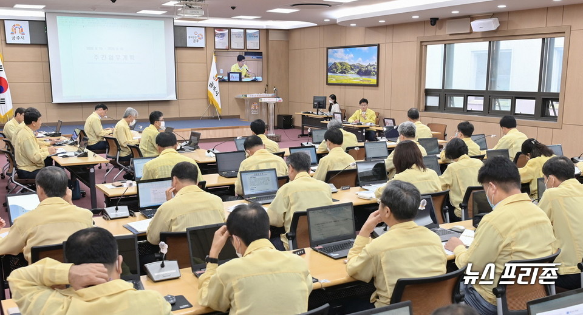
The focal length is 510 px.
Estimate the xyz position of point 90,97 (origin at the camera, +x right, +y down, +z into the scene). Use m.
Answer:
(-5.17, -1.54, 13.00)

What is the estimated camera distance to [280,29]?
15.5 metres

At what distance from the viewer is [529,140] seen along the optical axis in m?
5.37

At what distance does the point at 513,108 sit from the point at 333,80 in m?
5.39

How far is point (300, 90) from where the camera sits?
15.6 metres

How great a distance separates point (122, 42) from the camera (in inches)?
519

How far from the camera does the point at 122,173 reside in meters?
8.95

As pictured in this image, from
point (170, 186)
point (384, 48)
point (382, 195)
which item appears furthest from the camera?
point (384, 48)

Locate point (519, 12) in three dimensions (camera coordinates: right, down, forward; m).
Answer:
(4.22, -2.68, 9.36)

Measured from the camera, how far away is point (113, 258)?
1986 millimetres

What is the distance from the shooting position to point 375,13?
35.1 feet

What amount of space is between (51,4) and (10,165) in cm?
491

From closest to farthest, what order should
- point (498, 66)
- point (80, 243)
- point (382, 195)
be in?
point (80, 243)
point (382, 195)
point (498, 66)

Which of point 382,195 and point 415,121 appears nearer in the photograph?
point 382,195

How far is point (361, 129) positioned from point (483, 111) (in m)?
2.55

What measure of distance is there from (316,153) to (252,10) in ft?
19.2

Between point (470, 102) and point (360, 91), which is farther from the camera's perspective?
point (360, 91)

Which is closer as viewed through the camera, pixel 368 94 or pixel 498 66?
pixel 498 66

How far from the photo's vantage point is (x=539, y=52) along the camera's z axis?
948 cm

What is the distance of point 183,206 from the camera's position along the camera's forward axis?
134 inches

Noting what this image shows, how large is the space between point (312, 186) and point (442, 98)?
8250 millimetres

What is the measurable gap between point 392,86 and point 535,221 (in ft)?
32.4

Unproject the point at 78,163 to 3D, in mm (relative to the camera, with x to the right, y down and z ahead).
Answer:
(-2713, 77, 6434)
